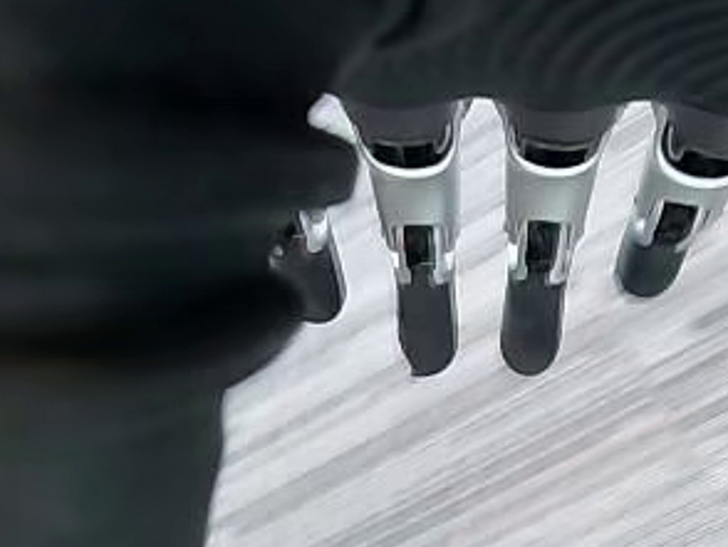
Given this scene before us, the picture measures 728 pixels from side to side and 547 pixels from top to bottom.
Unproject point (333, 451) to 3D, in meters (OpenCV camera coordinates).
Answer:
(-0.027, 0.156, 0.652)

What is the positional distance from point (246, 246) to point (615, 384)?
1.773 feet

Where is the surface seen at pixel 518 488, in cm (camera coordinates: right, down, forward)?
(11.9, 16.7, 55.6)

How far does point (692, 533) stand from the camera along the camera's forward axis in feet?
1.574

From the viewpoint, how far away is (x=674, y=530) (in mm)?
486

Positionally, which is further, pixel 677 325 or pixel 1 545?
pixel 677 325

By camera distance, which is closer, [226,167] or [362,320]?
[226,167]

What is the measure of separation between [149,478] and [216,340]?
1.1 centimetres

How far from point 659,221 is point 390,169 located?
53 mm

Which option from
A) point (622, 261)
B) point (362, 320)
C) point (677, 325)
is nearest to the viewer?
point (622, 261)

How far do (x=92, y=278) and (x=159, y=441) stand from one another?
0.012 meters

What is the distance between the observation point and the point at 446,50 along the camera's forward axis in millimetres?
69

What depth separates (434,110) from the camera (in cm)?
9.4

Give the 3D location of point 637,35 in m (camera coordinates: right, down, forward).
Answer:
(0.023, -0.020, 0.065)

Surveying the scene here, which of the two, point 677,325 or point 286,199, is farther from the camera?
point 677,325

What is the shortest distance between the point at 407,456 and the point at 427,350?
0.458m

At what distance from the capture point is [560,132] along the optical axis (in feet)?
0.332

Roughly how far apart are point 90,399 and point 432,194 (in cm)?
9.2

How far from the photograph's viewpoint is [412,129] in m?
0.108

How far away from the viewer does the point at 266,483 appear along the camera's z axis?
67.3 centimetres

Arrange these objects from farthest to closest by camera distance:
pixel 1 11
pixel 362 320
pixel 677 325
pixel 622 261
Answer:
pixel 362 320 > pixel 677 325 > pixel 622 261 > pixel 1 11

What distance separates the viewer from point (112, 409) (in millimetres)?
51

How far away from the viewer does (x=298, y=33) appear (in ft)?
0.170
